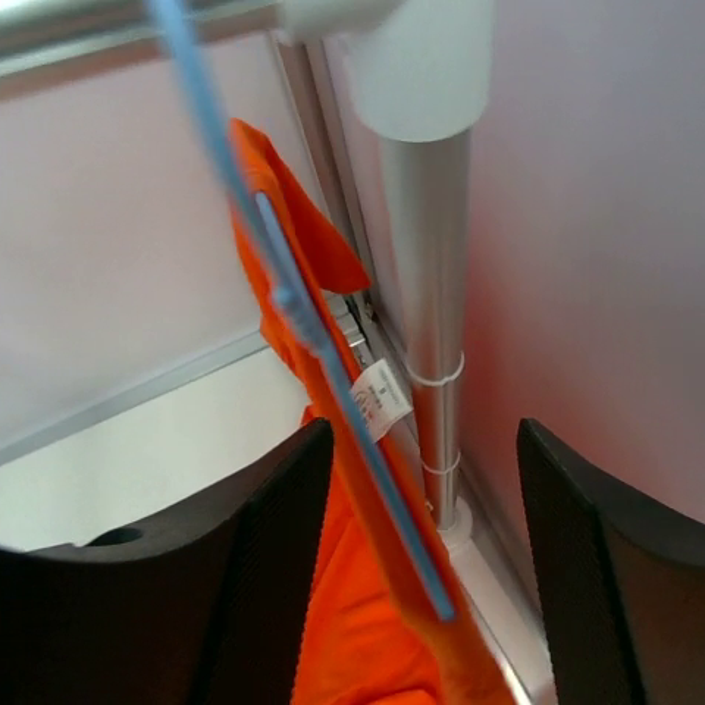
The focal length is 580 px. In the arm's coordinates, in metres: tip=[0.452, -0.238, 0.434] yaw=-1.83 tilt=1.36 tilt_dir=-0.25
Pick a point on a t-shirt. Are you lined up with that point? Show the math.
T-shirt: at (340, 617)
Spot straight below the gripper: (449, 582)
Offset right in the image: about -0.097 m
Offset up in the image: about -0.030 m
Image right, in the arm's axes = (cos(yaw), sin(yaw)) = (cos(-1.83), sin(-1.83)) = (-0.256, -0.967)
Image up, in the arm's axes = (-sin(yaw), cos(yaw)) = (0.967, -0.256)
Move = offset right * image right + offset up * image up = -0.097 * (-0.256, -0.967) + (-0.030) * (0.967, -0.256) = (-0.004, 0.101) m
Target = tip + move = (0.452, -0.238) + (-0.004, 0.101) = (0.448, -0.137) m
Distance to move = sqrt((-0.004)^2 + 0.101^2) = 0.101 m
Lined up (within 0.02 m)? 0.101 >= 0.02, so no
